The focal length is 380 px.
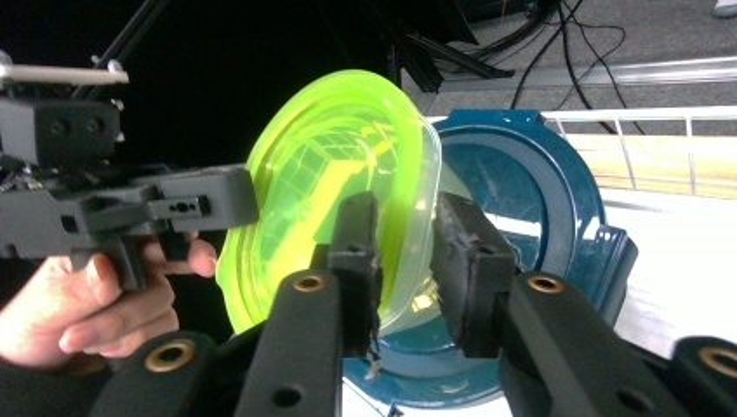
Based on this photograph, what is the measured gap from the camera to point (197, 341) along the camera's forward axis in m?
0.06

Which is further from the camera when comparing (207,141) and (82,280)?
(207,141)

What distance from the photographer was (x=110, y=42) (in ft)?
3.28

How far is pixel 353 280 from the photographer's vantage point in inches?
3.13

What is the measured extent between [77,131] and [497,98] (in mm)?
1375

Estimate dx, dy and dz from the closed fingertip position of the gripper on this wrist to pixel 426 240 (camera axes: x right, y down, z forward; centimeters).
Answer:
(1.0, 0.4, 0.9)

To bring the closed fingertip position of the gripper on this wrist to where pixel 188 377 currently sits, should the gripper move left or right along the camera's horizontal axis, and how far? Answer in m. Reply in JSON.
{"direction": "left", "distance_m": 0.035}

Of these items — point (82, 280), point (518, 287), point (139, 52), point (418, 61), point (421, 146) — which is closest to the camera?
point (518, 287)

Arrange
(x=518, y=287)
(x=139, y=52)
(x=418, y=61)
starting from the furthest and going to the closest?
(x=418, y=61), (x=139, y=52), (x=518, y=287)

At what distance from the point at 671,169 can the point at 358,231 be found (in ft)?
1.38

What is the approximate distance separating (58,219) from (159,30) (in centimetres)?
110.8

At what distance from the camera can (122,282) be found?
0.21m

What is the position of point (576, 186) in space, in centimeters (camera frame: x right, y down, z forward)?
(9.1, -0.9, 16.4)

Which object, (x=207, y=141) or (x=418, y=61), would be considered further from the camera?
(x=418, y=61)

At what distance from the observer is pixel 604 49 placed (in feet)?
3.98

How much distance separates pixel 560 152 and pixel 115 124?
0.828 ft

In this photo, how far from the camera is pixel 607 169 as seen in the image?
413 millimetres

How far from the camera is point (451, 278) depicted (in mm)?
90

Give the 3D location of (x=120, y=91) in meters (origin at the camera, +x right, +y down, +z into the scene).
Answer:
(-0.663, -0.314, 1.008)

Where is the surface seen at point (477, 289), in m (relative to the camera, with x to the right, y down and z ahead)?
(0.023, 0.017, 0.079)

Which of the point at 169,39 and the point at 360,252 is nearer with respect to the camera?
the point at 360,252

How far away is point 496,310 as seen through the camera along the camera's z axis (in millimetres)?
80

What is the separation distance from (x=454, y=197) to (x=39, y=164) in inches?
7.95

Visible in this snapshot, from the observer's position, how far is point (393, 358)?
0.17 meters

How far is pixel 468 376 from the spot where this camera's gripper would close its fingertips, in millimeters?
82

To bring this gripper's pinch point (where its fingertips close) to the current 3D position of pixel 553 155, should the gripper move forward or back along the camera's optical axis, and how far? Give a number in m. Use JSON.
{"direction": "forward", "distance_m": 0.061}

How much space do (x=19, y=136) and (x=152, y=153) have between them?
1013 mm
